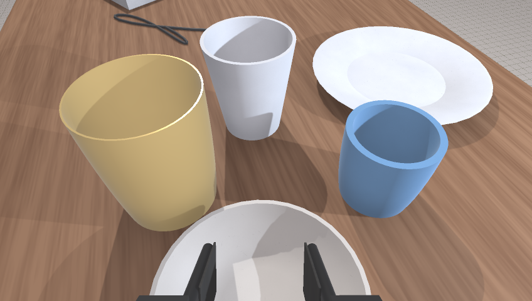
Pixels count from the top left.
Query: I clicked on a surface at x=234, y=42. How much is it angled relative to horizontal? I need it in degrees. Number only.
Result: 82
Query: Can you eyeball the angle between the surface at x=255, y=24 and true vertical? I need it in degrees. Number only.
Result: 8
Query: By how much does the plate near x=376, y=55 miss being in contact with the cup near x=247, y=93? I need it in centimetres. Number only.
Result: 5.2
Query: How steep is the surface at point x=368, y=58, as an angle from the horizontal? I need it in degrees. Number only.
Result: 0
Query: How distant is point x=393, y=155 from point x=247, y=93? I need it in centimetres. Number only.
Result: 13.6
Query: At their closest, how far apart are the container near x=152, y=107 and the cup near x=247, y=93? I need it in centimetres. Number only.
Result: 2.9
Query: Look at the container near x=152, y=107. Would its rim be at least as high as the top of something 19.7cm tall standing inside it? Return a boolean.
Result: False
